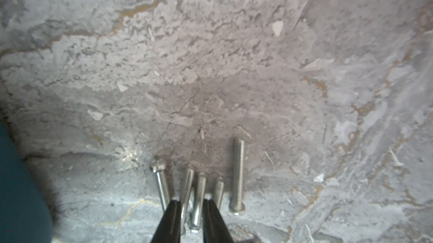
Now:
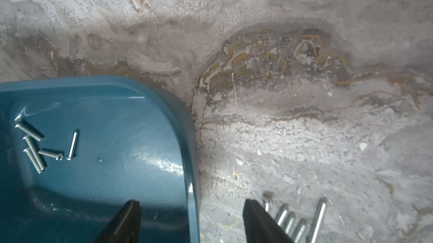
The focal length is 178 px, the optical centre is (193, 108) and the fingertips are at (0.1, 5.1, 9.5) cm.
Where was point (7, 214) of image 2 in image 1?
out of view
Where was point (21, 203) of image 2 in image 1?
out of view
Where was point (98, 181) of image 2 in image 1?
out of view
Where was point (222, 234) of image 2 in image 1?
[114, 236]
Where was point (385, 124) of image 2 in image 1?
out of view
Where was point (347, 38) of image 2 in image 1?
out of view
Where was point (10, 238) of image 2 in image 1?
out of view
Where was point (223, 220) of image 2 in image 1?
[108, 216]
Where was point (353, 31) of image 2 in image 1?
out of view
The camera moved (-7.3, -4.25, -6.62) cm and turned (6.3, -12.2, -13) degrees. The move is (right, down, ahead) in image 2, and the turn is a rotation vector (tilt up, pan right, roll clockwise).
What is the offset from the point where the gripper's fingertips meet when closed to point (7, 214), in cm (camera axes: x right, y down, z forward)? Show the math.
Same point in image 1: out of view, so can't triangulate
Estimated depth ~ 20.5 cm
Right of the camera ~ -21.5 cm
Down from the camera ~ 11.5 cm
From the fingertips = (right, down, depth) - fingertips = (-21.5, 11.5, 20.5) - (0.1, 5.1, 9.5) = (-21.6, 6.4, 11.0) cm
If I closed now, would that point be between the fingertips? no
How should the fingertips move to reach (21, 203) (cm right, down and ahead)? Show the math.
Same point in image 1: out of view, so can't triangulate
Estimated depth ~ 21.8 cm
Right of the camera ~ -21.2 cm
Down from the camera ~ 11.0 cm
From the fingertips = (right, down, depth) - fingertips = (-21.2, 11.0, 21.8) - (0.1, 5.1, 9.5) = (-21.3, 5.9, 12.3) cm
If I closed now, would that point be between the fingertips? no
